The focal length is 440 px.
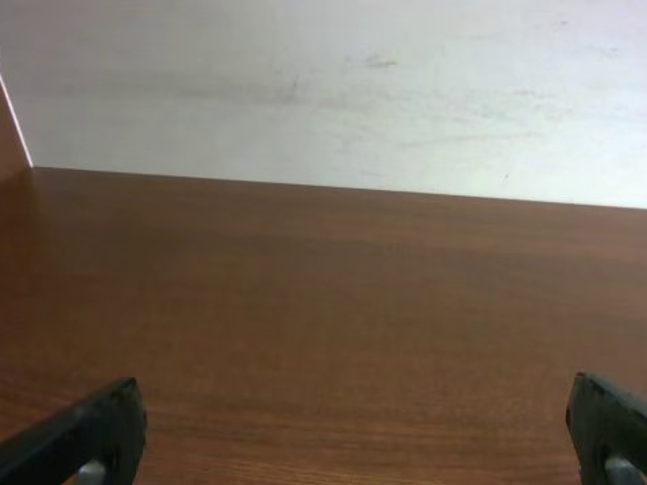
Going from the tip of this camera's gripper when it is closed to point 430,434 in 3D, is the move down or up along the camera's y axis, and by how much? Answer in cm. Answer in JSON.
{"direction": "down", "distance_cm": 9.5}

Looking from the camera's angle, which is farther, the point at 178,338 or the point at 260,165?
the point at 260,165

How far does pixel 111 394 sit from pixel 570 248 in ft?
1.711

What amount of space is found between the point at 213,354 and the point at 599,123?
540 millimetres

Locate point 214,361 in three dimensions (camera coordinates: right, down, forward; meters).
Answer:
(-0.085, 0.094, 0.353)

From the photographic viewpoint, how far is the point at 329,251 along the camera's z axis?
0.497 meters

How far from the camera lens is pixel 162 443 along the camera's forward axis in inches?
11.40

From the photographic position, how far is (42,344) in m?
0.376

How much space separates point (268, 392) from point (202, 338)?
85mm

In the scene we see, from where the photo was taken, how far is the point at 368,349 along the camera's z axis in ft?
1.178

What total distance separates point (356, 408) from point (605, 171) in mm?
495

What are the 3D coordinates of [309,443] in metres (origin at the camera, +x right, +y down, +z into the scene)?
(-0.009, 0.131, 0.285)

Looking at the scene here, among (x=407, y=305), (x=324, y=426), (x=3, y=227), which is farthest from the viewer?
(x=3, y=227)

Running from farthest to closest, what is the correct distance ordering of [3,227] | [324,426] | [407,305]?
[3,227] → [407,305] → [324,426]

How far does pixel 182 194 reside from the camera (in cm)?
63.7

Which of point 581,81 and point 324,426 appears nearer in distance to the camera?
point 324,426

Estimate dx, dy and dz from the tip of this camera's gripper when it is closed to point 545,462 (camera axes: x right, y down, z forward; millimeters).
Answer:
(133, 106, 170)

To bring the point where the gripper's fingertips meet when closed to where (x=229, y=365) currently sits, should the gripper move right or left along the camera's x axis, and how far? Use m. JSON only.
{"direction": "left", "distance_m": 0.080}

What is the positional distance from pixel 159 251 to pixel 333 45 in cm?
33.0

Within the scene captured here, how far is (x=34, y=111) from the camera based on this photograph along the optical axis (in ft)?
2.259

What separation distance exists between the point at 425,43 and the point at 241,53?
238mm

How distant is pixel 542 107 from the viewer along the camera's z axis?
54.3cm

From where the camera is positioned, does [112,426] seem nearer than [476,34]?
Yes

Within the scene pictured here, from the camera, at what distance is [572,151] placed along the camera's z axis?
56.2 cm

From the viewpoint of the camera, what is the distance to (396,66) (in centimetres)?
55.4

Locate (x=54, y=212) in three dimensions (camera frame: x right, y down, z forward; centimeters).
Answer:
(-34.7, -3.9, 59.6)

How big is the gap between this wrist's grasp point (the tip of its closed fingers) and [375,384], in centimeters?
24.4
